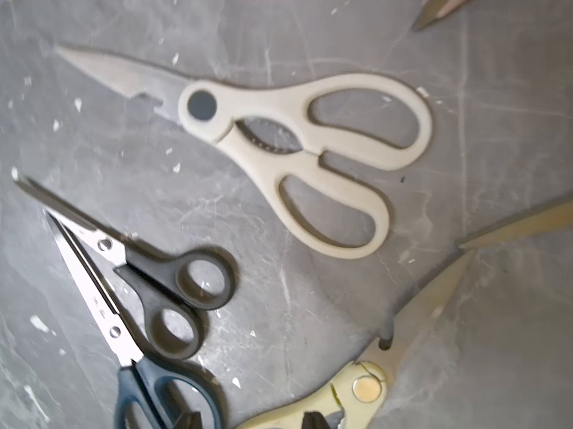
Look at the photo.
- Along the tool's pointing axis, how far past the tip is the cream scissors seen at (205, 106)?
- 12.3 cm ahead.
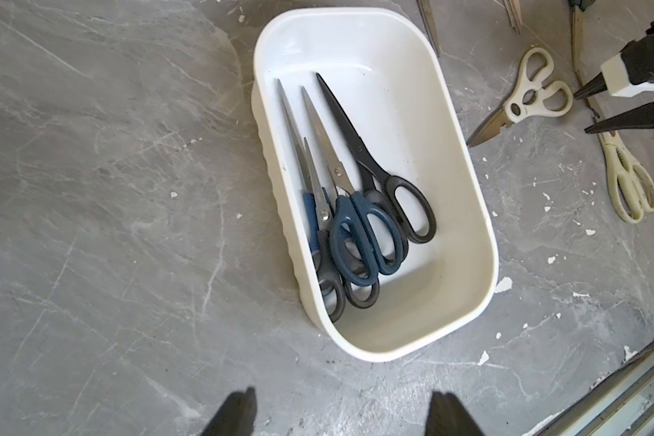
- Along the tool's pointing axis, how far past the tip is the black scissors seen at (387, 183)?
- 26.1 cm ahead.
